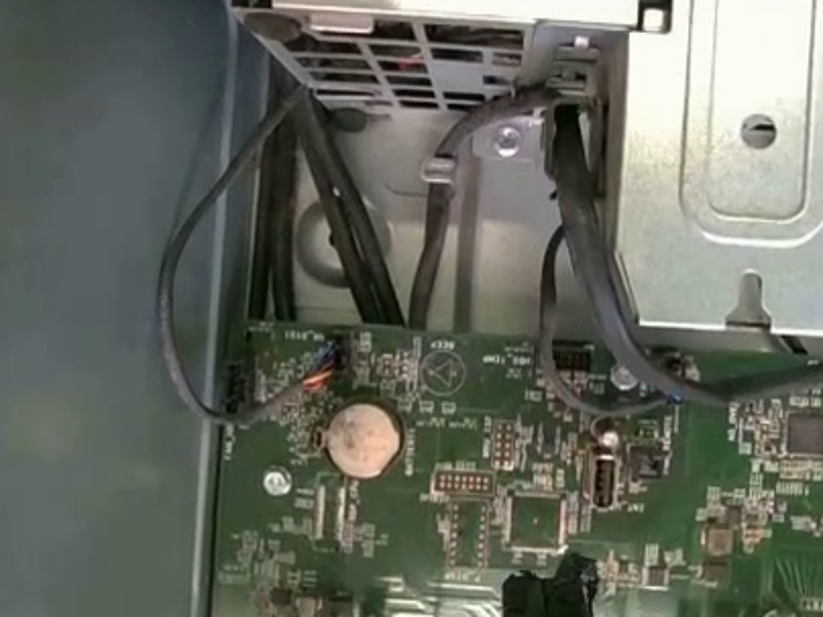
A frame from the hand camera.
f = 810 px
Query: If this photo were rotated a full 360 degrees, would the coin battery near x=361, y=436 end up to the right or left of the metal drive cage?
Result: left
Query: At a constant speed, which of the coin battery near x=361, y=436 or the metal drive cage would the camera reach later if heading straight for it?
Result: the coin battery
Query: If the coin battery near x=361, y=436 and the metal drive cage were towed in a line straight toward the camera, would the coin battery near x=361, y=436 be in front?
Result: no
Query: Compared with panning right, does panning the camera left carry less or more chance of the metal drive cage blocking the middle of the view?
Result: less
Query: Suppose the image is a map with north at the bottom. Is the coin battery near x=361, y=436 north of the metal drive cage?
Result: yes
